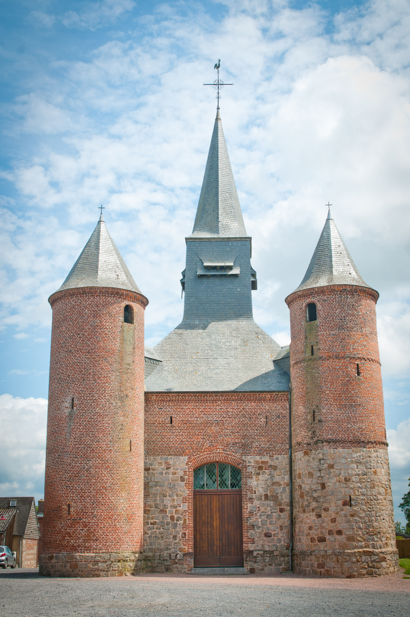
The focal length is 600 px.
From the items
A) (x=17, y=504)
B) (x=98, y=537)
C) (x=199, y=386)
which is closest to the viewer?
(x=98, y=537)

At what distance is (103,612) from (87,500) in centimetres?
869

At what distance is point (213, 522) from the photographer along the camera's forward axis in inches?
877

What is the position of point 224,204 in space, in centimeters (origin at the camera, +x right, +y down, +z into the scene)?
(102, -549, 3197)

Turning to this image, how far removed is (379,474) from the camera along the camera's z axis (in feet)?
68.7

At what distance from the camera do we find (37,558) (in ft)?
159

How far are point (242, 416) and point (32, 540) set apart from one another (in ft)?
94.2

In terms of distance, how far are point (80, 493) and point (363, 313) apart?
477 inches

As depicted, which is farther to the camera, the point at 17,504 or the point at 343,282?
the point at 17,504

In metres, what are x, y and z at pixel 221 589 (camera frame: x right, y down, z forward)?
(0.43, 7.37, 15.86)

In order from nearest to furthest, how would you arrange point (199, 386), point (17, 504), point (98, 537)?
point (98, 537), point (199, 386), point (17, 504)

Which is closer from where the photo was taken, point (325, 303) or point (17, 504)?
point (325, 303)

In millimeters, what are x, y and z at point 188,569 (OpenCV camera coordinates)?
(-599, 9313, 21562)

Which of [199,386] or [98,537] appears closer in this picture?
[98,537]

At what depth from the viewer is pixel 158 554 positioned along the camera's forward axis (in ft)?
71.1

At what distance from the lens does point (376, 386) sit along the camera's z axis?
22219 millimetres

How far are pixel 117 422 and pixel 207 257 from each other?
36.1ft

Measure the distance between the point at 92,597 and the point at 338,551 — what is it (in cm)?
931

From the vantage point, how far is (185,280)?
29391 mm

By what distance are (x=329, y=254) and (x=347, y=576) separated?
1188 cm

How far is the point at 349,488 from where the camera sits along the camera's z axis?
67.2 feet

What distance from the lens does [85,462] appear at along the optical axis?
2073cm

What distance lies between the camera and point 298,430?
22.3 metres
